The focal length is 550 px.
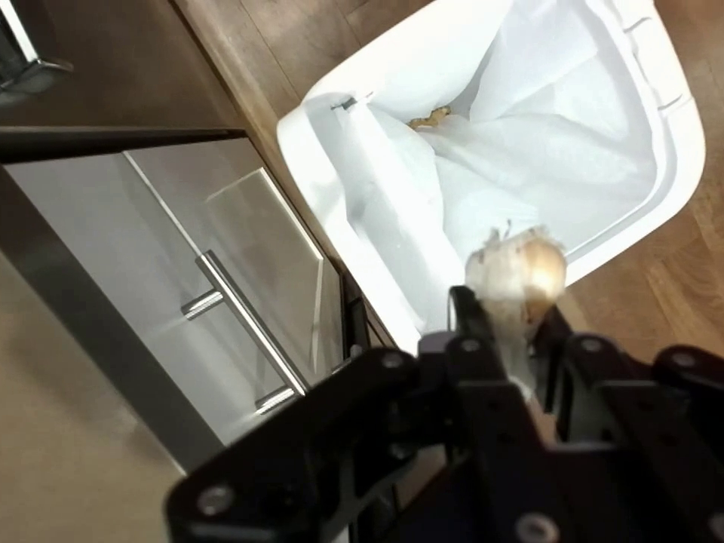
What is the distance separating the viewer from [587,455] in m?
0.093

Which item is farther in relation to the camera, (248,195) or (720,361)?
(248,195)

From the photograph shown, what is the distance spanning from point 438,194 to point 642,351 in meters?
0.851

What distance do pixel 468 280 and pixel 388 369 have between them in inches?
2.32

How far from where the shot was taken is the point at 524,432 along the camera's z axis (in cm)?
9.0

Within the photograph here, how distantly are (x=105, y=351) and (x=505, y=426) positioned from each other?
183 millimetres

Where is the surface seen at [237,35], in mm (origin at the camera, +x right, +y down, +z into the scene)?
(-239, -455, 1089)

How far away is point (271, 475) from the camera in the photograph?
0.088 m

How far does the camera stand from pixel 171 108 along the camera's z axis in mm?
601

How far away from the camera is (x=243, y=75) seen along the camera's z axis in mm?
1107

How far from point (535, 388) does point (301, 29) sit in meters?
1.080

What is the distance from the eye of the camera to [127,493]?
9.16 inches

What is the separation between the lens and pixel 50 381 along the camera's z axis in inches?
8.67

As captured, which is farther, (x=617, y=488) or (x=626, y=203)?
(x=626, y=203)

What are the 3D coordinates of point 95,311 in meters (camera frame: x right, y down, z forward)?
(-0.106, 0.016, 0.231)

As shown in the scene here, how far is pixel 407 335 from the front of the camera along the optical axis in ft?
1.076

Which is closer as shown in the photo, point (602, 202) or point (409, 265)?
point (409, 265)

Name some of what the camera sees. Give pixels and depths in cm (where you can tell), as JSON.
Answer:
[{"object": "small brown scrap", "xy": [432, 118]}, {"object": "white waste bin", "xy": [679, 150], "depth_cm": 56.4}, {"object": "drawer handle", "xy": [250, 325], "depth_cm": 33.9}]
